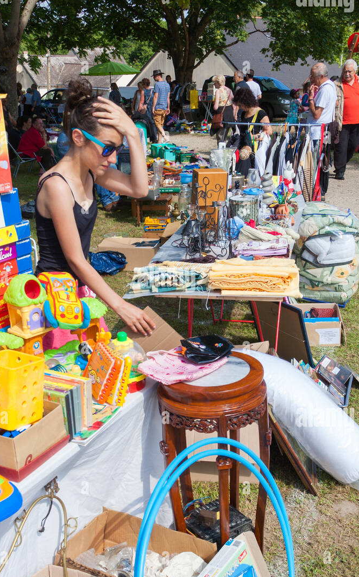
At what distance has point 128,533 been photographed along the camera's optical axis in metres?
2.20

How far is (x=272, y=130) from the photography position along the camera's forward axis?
7127mm

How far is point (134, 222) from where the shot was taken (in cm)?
874

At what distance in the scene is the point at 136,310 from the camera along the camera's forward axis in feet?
7.76

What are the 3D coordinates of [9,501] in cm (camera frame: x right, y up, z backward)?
(-49, -62, -157)

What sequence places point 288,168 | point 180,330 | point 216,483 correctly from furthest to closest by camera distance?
1. point 288,168
2. point 180,330
3. point 216,483

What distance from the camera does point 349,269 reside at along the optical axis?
17.0ft

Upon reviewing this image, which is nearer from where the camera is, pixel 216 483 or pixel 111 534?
pixel 111 534

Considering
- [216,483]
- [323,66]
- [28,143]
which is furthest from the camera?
[28,143]

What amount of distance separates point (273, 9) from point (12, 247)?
23.3 meters

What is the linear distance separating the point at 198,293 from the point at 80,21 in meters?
21.6

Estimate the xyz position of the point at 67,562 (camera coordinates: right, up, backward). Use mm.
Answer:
(-403, -985, -1941)

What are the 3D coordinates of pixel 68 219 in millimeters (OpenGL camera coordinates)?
(-452, 283, -2238)

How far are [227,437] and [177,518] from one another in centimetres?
45

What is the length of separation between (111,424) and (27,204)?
688 centimetres

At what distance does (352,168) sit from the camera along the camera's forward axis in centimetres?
1266

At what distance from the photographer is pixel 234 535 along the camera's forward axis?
2.21m

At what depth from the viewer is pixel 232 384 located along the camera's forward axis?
7.01 feet

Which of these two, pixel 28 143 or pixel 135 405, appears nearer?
pixel 135 405

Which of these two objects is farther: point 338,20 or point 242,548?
point 338,20

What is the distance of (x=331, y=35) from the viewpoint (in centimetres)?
2306

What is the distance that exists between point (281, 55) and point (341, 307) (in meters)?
22.6

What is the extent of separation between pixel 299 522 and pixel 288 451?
1.14 ft
